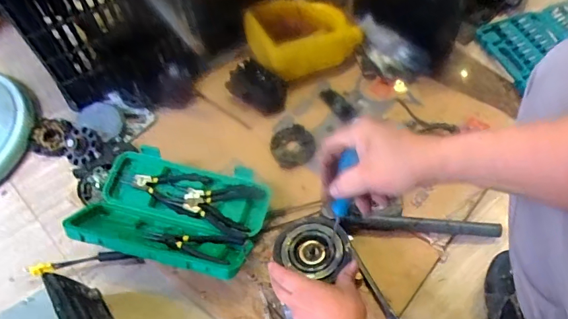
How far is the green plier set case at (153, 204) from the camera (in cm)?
75.8
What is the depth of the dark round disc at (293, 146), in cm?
88.2
